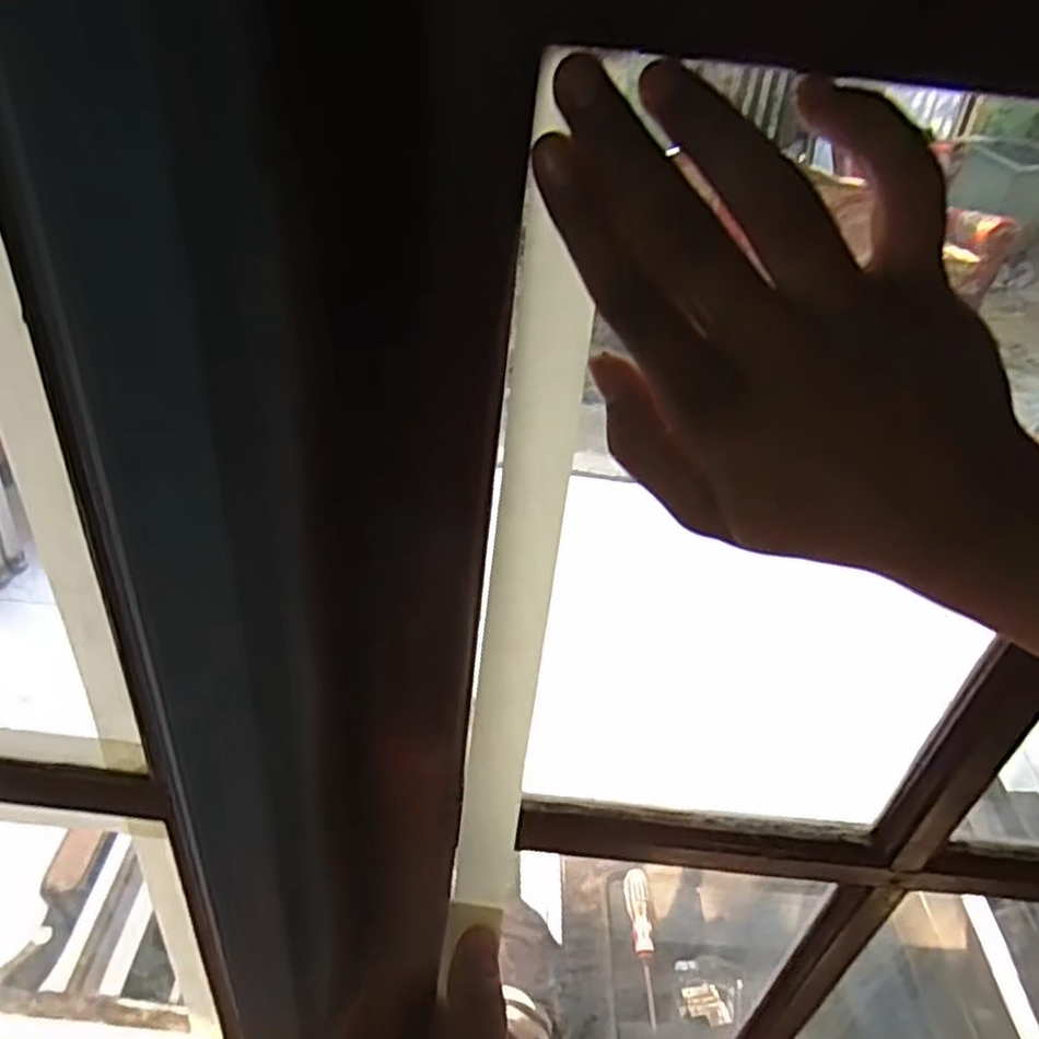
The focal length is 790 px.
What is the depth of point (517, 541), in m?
0.284
